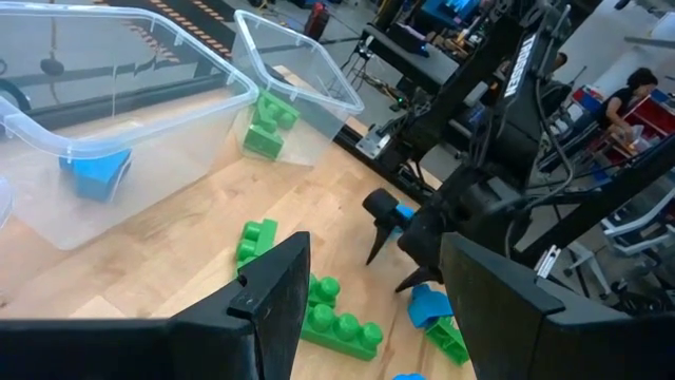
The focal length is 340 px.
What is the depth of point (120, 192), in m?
0.336
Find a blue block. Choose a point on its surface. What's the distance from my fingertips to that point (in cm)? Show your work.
Where the fingertips would meet: at (371, 253), depth ≈ 11.0 cm
Blue block: at (429, 302), depth ≈ 49.1 cm
Ahead = object depth - fingertip depth = 49.1 - 11.0 = 38.1 cm
Right of the fingertips ≈ 11.9 cm
Down from the fingertips ≈ 13.7 cm
Distance = sqrt(ahead^2 + right^2 + down^2) = sqrt(38.1^2 + 11.9^2 + 13.7^2) = 42.2 cm
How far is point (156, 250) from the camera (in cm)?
37.8
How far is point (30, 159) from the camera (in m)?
0.260
